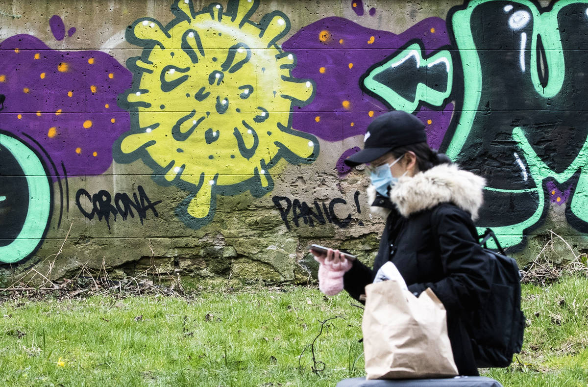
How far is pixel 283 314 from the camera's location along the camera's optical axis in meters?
10.4

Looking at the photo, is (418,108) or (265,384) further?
(418,108)

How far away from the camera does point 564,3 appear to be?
43.2 feet

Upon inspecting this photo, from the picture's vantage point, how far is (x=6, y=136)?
42.2ft

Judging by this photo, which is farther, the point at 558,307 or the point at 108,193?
the point at 108,193

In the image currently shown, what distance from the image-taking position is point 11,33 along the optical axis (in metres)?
12.9

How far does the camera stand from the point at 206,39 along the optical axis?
43.1ft

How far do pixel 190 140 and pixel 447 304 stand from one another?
9.22 metres

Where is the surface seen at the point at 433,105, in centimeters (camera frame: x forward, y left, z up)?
(1319, -153, 97)

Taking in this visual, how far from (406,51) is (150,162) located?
3.06 m

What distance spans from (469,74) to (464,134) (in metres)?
0.66

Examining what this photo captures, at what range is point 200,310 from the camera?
10.9 metres

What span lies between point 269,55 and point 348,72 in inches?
34.9

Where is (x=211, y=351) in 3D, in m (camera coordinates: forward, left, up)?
(8.51, 0.59, -1.12)

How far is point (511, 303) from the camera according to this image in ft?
14.0

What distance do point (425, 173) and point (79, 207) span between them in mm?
8908

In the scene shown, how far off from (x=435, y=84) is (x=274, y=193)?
2148mm

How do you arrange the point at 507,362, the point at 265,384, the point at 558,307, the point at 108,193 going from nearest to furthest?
the point at 507,362
the point at 265,384
the point at 558,307
the point at 108,193

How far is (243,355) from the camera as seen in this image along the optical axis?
27.5 ft

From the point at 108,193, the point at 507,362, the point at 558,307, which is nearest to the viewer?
the point at 507,362

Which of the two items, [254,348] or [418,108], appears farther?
[418,108]

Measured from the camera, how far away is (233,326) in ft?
32.2

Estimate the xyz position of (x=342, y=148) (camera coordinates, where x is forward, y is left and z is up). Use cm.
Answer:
(1309, -53, 49)
